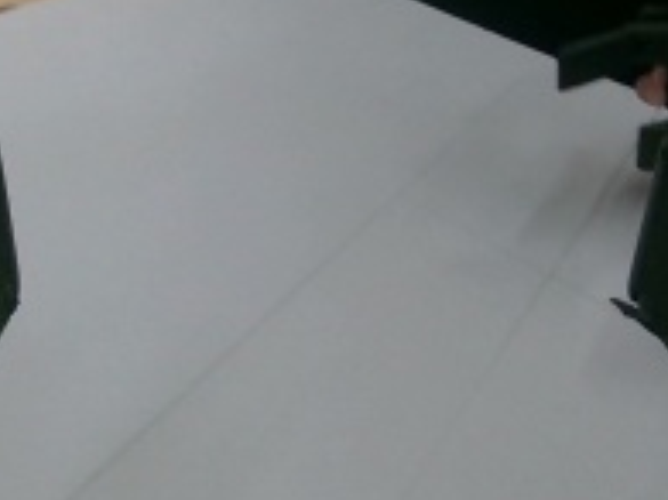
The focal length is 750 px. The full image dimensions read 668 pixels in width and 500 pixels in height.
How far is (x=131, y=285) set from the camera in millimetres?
332

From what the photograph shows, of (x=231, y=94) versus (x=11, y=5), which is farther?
(x=11, y=5)

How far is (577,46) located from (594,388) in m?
0.188

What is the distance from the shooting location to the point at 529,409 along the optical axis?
0.327 meters

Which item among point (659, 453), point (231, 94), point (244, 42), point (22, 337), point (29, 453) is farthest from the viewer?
point (244, 42)

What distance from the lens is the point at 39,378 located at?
285mm

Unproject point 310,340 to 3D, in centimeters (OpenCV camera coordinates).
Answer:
(-1.1, 4.0, 33.1)

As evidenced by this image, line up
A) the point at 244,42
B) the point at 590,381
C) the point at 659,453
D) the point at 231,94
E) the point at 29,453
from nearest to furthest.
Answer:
the point at 29,453 < the point at 659,453 < the point at 590,381 < the point at 231,94 < the point at 244,42

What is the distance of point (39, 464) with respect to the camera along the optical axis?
259 mm

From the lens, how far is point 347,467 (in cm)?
28.7

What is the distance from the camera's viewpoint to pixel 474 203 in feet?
1.418

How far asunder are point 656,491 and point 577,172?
8.84 inches

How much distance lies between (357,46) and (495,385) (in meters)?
0.310

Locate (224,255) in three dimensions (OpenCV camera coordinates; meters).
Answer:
(-0.054, 0.002, 0.358)

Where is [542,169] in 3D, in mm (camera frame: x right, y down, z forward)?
(129, -50, 473)

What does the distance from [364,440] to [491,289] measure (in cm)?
12.0

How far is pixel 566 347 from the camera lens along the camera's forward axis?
0.360 m

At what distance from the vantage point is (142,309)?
0.322 m

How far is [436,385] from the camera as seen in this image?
32.6 centimetres

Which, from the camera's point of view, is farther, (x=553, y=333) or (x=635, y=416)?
(x=553, y=333)

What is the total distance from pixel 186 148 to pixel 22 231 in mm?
109

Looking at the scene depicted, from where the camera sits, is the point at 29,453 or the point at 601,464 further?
the point at 601,464

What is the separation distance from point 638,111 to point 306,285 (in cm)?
33.4
